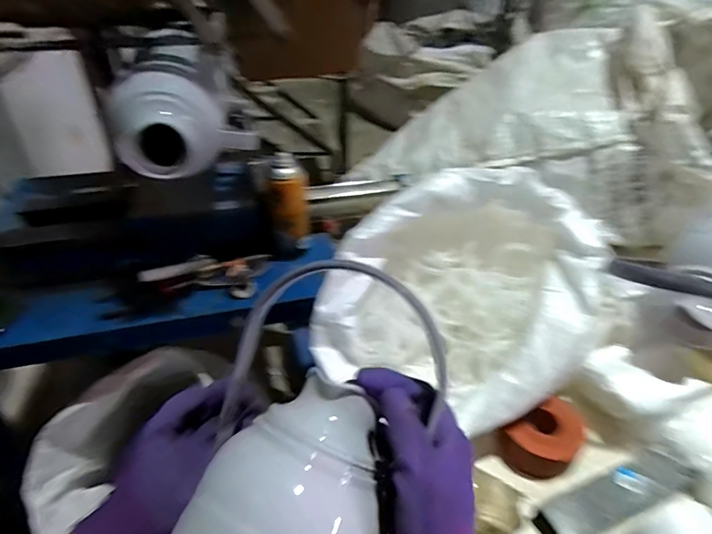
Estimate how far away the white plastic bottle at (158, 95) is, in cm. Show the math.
Edges: (165, 29), (165, 179)
Physical size ≈ 20.6 cm
Size in pixels = 179 - 29 = 150 px
Focal length ≈ 450 px
Distance from the camera = focal length * physical size / size in pixels = 450 * 20.6 / 150 = 61.8 cm
